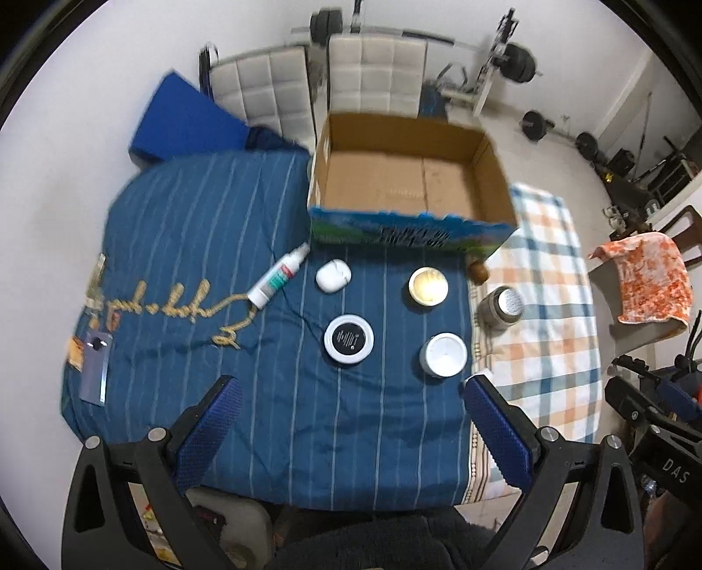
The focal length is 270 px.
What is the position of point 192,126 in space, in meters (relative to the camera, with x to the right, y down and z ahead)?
(-0.488, -0.522, 0.587)

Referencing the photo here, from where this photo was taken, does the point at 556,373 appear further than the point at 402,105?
No

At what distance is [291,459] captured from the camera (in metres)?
0.35

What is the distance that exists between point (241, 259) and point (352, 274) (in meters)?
0.20

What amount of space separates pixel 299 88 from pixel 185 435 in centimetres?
105.4

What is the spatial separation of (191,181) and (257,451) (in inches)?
21.70

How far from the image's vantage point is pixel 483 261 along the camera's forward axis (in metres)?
0.46

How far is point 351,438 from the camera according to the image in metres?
0.36

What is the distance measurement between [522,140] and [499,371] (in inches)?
87.77

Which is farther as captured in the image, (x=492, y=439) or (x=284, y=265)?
(x=284, y=265)

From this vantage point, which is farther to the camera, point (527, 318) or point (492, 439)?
point (527, 318)

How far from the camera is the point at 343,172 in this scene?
0.51 meters

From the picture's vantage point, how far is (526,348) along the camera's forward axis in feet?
1.34

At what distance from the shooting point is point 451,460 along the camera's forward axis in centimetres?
35.2

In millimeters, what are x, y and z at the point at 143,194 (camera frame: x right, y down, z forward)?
(-475, -235, 439)

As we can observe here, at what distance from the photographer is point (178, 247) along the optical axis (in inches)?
17.30

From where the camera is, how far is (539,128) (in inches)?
58.02

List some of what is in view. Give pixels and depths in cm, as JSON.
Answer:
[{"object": "empty cardboard box", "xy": [408, 184], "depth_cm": 50.3}, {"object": "blue cushion", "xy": [184, 119], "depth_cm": 55.1}, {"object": "white spray bottle", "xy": [279, 275], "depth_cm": 41.6}, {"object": "white-lidded jar", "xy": [444, 354], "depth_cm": 37.8}, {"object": "silver-lidded jar", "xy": [503, 307], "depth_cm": 38.5}, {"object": "black-and-white round jar", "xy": [349, 339], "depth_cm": 39.4}]
